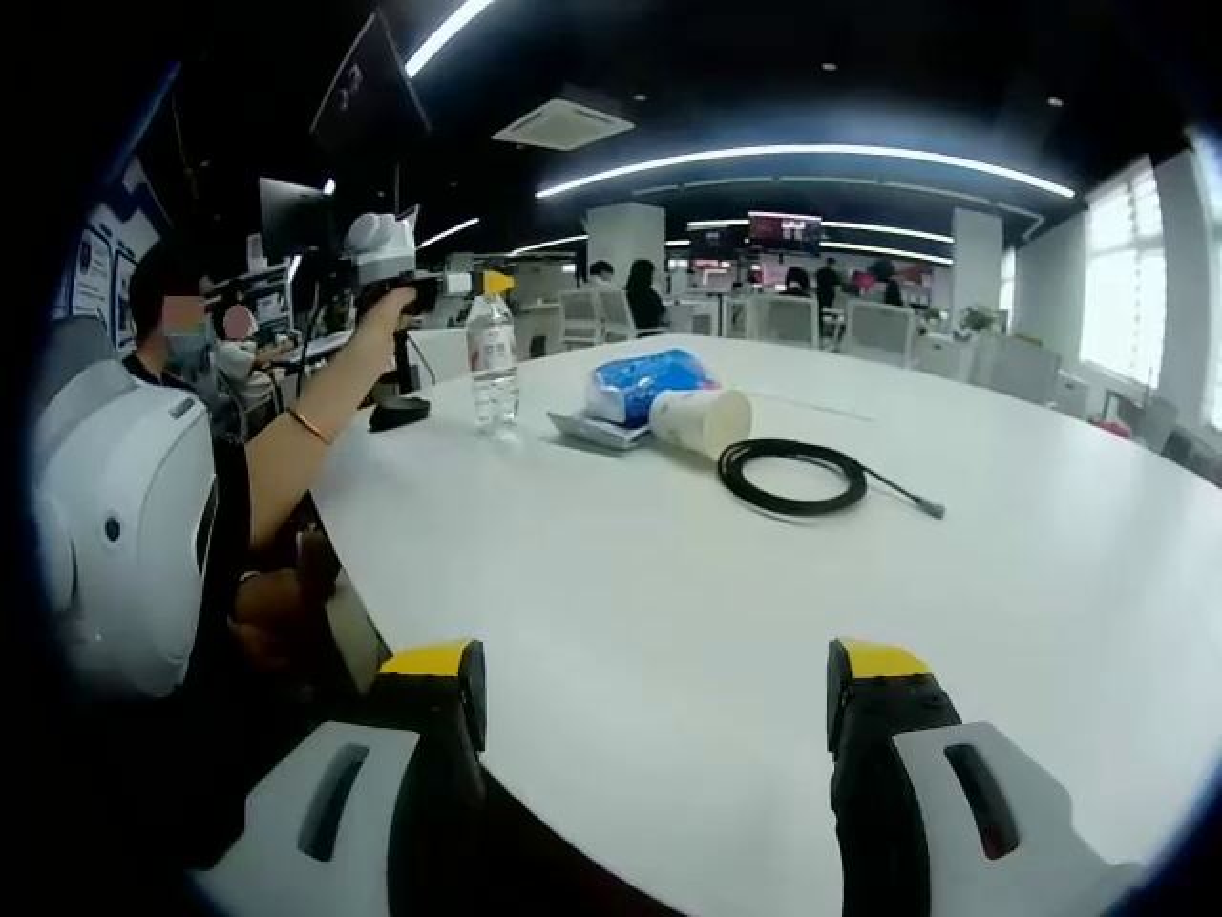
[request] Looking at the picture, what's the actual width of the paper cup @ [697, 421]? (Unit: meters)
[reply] 0.058
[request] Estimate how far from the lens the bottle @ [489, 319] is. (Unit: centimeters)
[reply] 42.2
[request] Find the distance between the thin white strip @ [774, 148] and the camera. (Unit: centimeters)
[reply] 314.3
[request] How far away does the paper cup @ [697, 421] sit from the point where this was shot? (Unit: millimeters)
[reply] 359
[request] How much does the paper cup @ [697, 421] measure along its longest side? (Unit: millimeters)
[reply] 101
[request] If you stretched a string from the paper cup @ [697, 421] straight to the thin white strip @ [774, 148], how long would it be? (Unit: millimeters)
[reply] 4540
